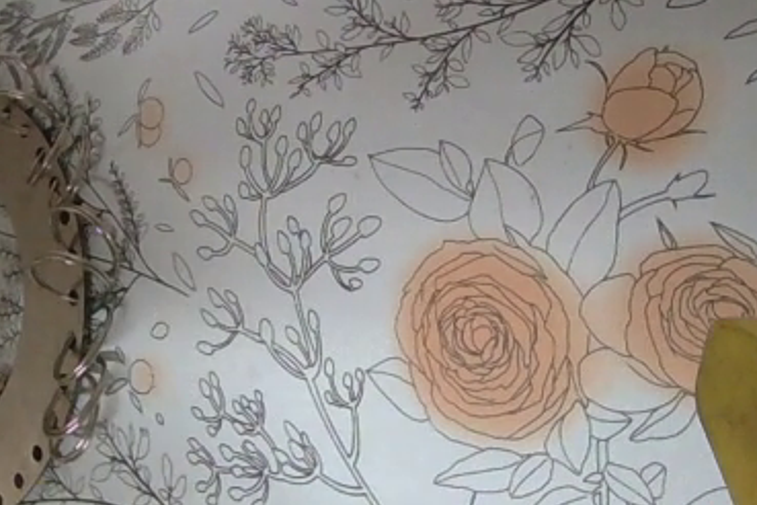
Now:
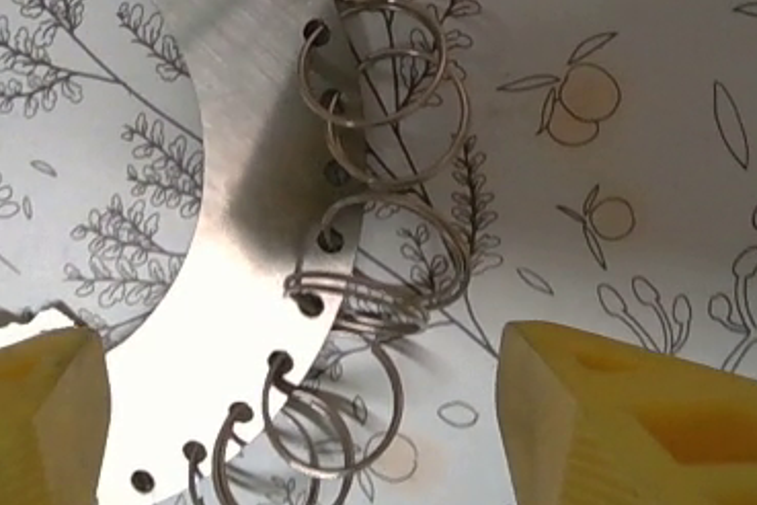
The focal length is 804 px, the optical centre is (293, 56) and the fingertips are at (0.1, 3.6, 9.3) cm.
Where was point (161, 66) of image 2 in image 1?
[1, 210]
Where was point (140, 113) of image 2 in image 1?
[0, 239]
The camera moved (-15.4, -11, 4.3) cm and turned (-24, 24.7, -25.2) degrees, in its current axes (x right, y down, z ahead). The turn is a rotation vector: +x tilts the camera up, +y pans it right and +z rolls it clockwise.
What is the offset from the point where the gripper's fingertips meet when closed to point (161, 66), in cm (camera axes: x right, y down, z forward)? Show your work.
Same point in image 1: (1, 210)
Lens distortion: small
With the camera's turn undone = (1, 210) rotated by (24, -24.7, 25.2) degrees = (-495, -429)
Disparity in x = -495 - 161 = -656 px
Pixels from centre = -495 - 293 = -788 px
Depth = (focal length * move right - pixels from centre * move ahead) / disparity = (804 * (-15.4) - (-788) * 4.3) / (-656) = (-12381.6 - (-3388.4)) / (-656) = -8993.2 / (-656) = 13.7 cm
Right of the camera = (x - centre x) * depth / focal length = (161 - 293) * 13.7 / 804 = -2.2 cm
Down from the camera = (y - centre y) * depth / focal length = (66 - 56) * 13.7 / 804 = 0.2 cm
From the fingertips = (right, down, depth) - fingertips = (-2.2, 0.2, 13.7) - (0.1, 3.6, 9.3) = (-2.3, -3.4, 4.4) cm
Is that point where the fingertips would close? no
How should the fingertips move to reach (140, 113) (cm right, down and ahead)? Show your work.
Same point in image 1: (0, 239)
Lens distortion: small
With the camera's turn undone = (0, 239) rotated by (24, -24.7, 25.2) degrees = (-505, -390)
Disparity in x = -505 - 140 = -645 px
Pixels from centre = -505 - 293 = -798 px
Depth = (focal length * move right - pixels from centre * move ahead) / disparity = (804 * (-15.4) - (-798) * 4.3) / (-645) = (-12381.6 - (-3431.4)) / (-645) = -8950.2 / (-645) = 13.9 cm
Right of the camera = (x - centre x) * depth / focal length = (140 - 293) * 13.9 / 804 = -2.6 cm
Down from the camera = (y - centre y) * depth / focal length = (113 - 56) * 13.9 / 804 = 1.0 cm
From the fingertips = (right, down, depth) - fingertips = (-2.6, 1.0, 13.9) - (0.1, 3.6, 9.3) = (-2.7, -2.6, 4.6) cm
Is that point where the fingertips would close? no
